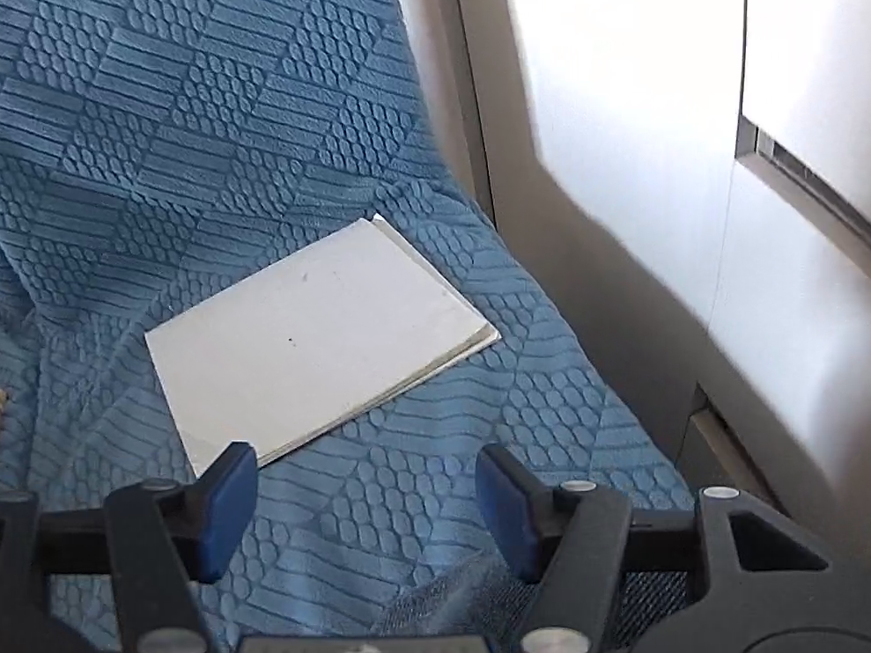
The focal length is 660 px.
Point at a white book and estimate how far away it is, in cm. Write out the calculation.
Pixel: (347, 323)
Edge pixels: (172, 415), (439, 274)
Size in pixels = √((439 − 172)² + (415 − 274)²) = 302 px
Physical size ≈ 19.9 cm
Depth = focal length × physical size / size in pixels = 660 × 19.9 / 302 = 43.5 cm
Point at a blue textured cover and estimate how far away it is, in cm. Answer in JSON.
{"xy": [14, 56], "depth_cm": 39.8}
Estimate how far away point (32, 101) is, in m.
0.418
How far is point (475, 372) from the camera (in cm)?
37.4
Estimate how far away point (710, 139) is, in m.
0.324
